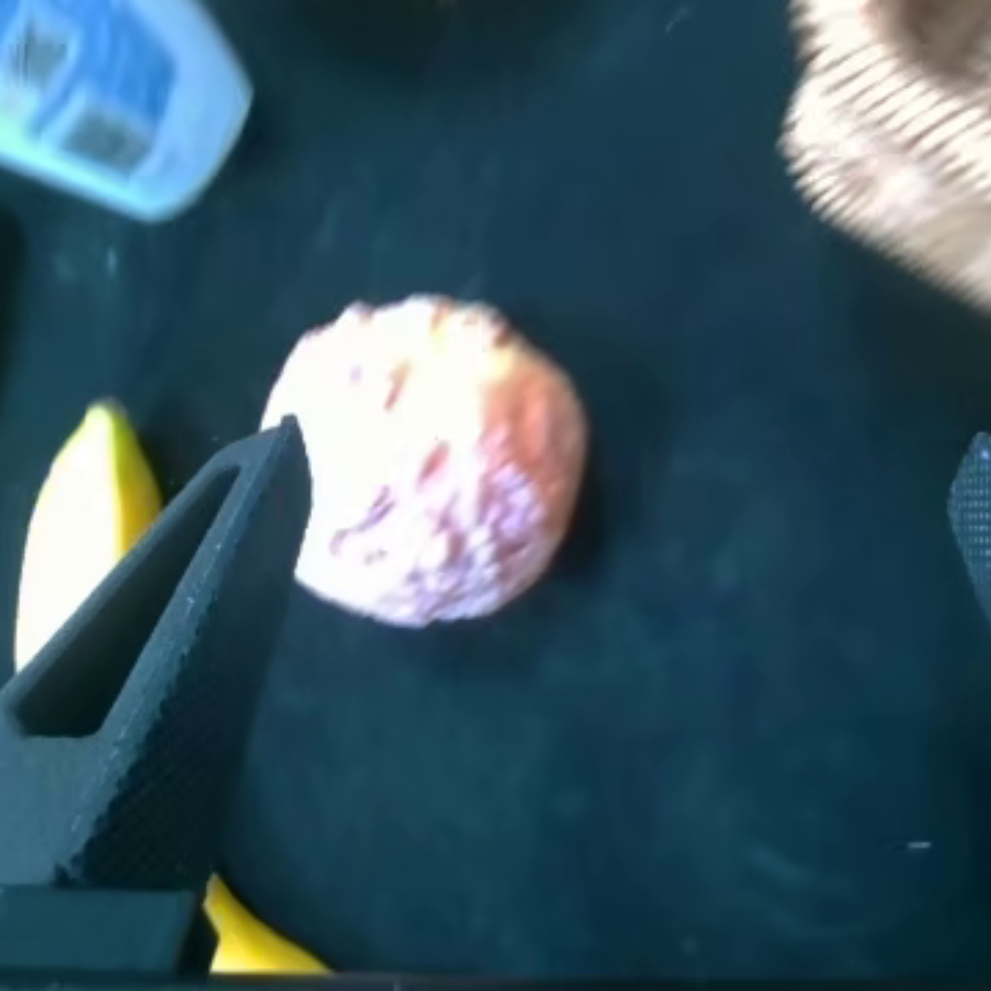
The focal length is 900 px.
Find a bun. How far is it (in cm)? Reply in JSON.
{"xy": [433, 452], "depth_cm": 17.7}
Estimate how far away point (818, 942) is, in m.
0.22
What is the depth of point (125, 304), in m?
0.25
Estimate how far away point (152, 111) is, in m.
0.21
